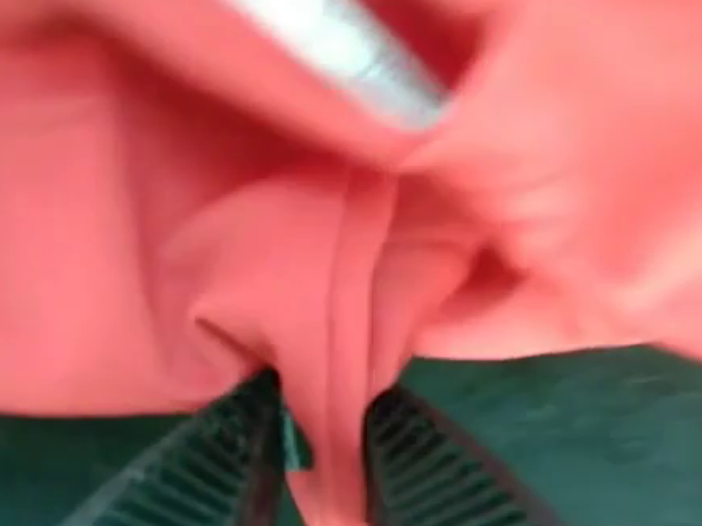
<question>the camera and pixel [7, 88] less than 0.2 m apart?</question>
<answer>yes</answer>
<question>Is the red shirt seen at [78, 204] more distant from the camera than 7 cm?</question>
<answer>yes</answer>
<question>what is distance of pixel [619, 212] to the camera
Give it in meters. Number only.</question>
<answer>0.119</answer>
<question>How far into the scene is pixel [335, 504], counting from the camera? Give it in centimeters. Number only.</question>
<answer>12.2</answer>
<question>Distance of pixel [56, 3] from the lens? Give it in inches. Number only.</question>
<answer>4.6</answer>
